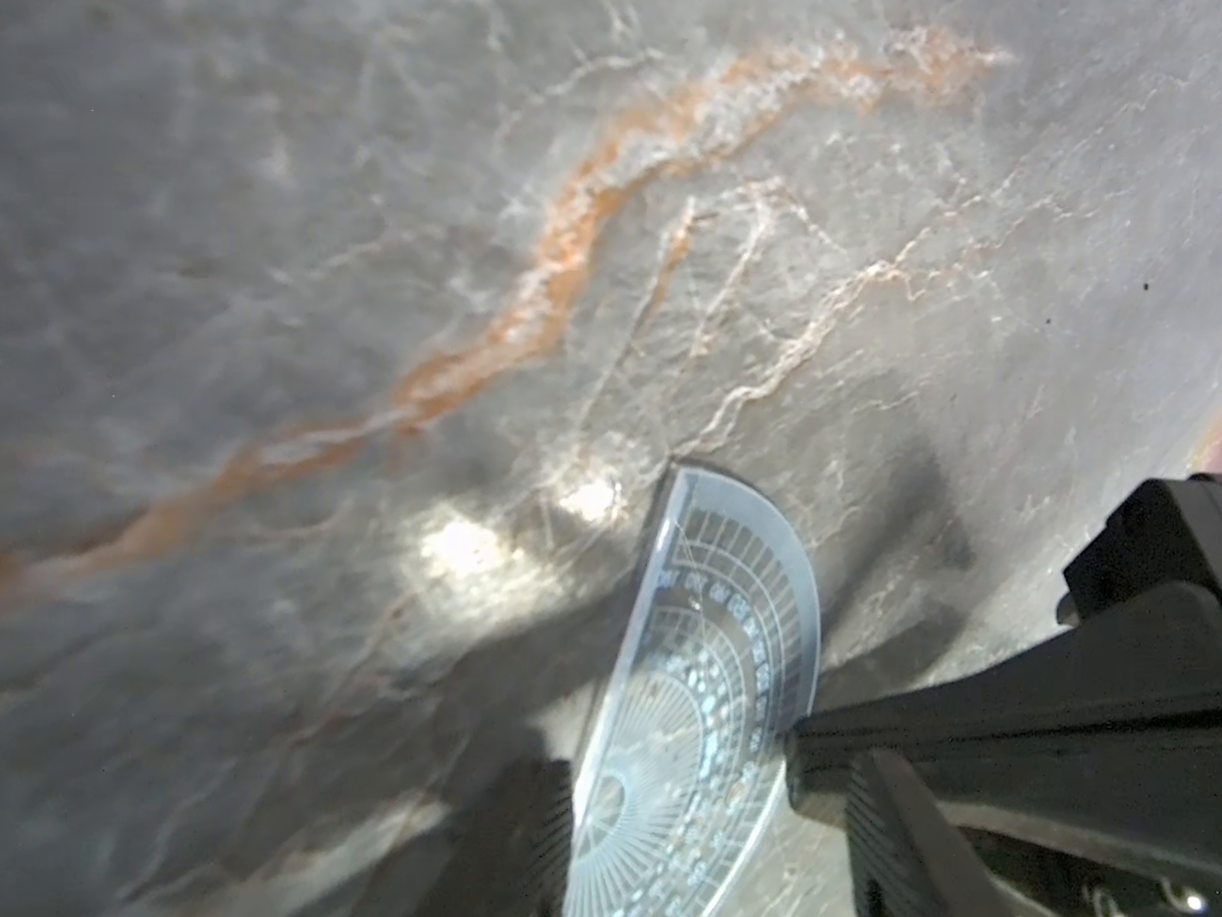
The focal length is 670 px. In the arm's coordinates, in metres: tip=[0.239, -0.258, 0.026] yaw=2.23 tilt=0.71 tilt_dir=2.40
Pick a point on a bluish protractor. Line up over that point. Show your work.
Bluish protractor: pixel (692, 734)
Spot straight below the gripper: (632, 725)
Gap right in the picture: about 0.012 m
Gap up in the picture: about -0.009 m
Picture right, in the arm's axes = (cos(yaw), sin(yaw)) = (cos(2.23), sin(2.23)) = (-0.612, 0.790)
Picture up, in the arm's axes = (-sin(yaw), cos(yaw)) = (-0.790, -0.612)
Move = gap right * picture right + gap up * picture up = 0.012 * (-0.612, 0.790) + (-0.009) * (-0.790, -0.612) = (0.000, 0.015) m
Goal = tip + move = (0.239, -0.258) + (0.000, 0.015) = (0.239, -0.243) m
Distance to move = sqrt(0.000^2 + 0.015^2) = 0.015 m
Lined up before the move (within 0.02 m)? 0.015 < 0.02, so yes
